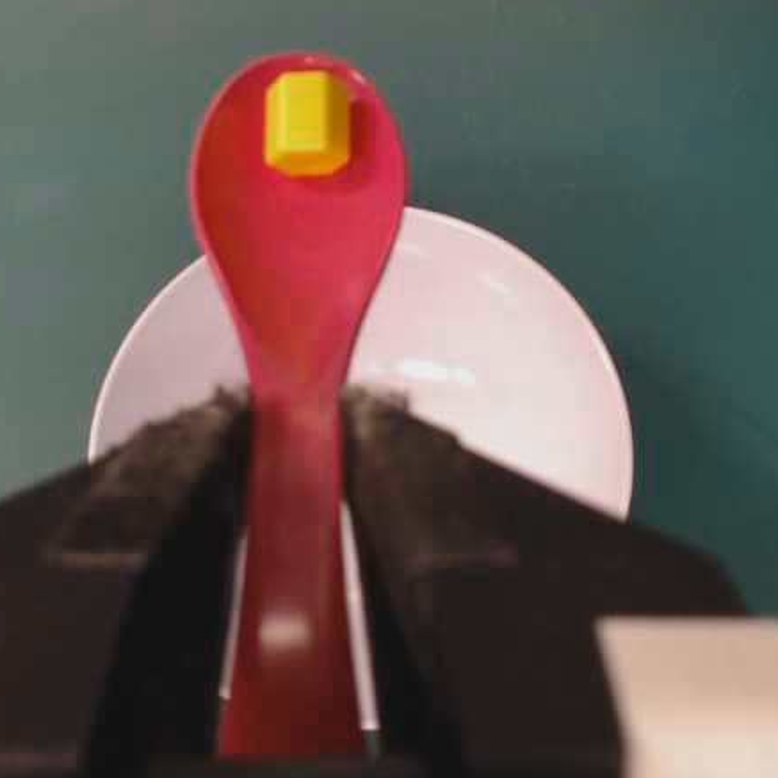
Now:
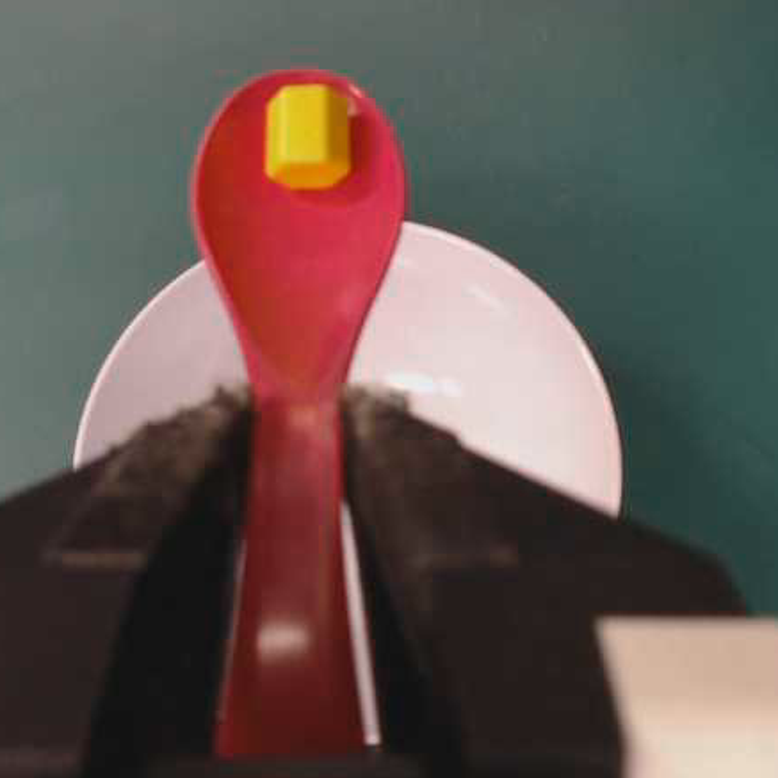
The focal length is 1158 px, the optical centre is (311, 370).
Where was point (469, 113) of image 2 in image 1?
[481, 98]
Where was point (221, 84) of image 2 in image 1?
[231, 69]
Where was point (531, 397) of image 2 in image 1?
[543, 387]
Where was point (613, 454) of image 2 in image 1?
[625, 446]
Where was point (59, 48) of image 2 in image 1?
[69, 32]
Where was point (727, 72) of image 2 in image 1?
[741, 56]
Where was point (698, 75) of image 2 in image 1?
[712, 60]
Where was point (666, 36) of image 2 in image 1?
[680, 20]
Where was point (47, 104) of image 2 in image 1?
[56, 88]
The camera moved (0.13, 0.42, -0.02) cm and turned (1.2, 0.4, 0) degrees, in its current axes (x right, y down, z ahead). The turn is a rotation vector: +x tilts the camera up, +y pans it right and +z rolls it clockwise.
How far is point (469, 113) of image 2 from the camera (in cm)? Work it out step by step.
Match in image 1: (481, 98)
Lens distortion: small
With the camera's turn undone = (481, 98) rotated by (-1.2, -0.4, 0) degrees = (472, 124)
Parallax in y = 124 − 113 = 11 px
Pixels from centre = 124 − 370 = -246 px
Depth = (focal length × move down − pixels from centre × move ahead) ÷ parallax = (1158 × 0.42 − (-246) × (-0.02)) ÷ 11 = (486.36 − 4.92) ÷ 11 = 481.44 ÷ 11 = 43.8 cm
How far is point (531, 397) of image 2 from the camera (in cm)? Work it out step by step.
Match in image 1: (543, 387)
Lens distortion: small
With the camera's turn undone = (543, 387) rotated by (-1.2, -0.4, 0) degrees = (535, 411)
Parallax in y = 411 − 397 = 14 px
Pixels from centre = 411 − 370 = 41 px
Depth = (focal length × move down − pixels from centre × move ahead) ÷ parallax = (1158 × 0.42 − 41 × (-0.02)) ÷ 14 = (486.36 − (-0.82)) ÷ 14 = 487.18 ÷ 14 = 34.8 cm
